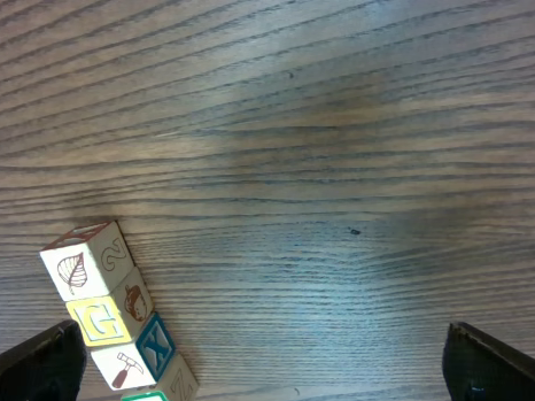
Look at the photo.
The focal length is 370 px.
* **the block at x=87, y=260 lateral offset:** 86 mm to the left.
* **the block at x=87, y=260 depth:** 183 mm.
